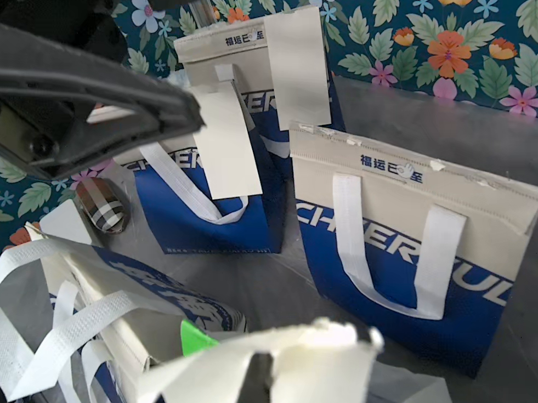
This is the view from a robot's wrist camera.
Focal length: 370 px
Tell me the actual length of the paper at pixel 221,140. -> Estimated 0.138m.
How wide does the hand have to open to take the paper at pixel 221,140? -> Close to 0.065m.
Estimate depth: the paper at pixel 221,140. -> Its depth is about 0.439m.
